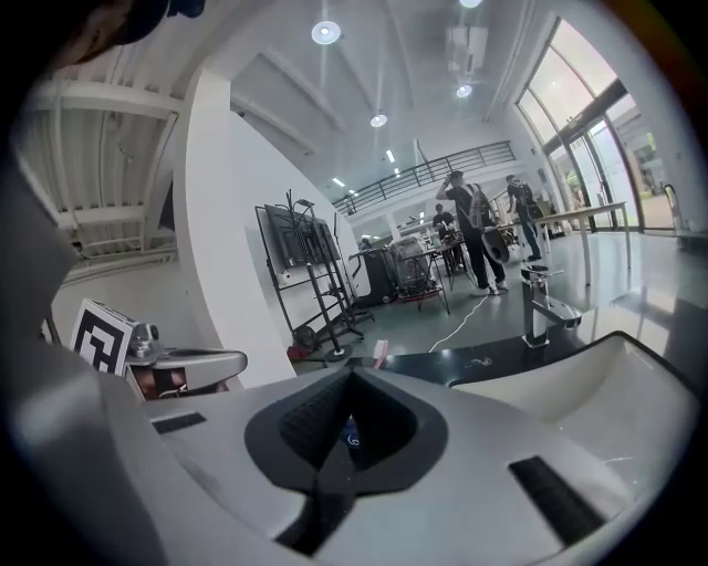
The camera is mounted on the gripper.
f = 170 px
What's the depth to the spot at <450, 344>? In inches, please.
43.2
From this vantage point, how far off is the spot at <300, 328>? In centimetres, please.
156.6
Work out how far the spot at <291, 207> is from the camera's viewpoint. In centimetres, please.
137.7
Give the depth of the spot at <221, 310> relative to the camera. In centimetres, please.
45.5
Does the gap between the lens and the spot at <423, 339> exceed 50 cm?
yes
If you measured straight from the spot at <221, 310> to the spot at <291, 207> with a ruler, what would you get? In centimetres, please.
120.3
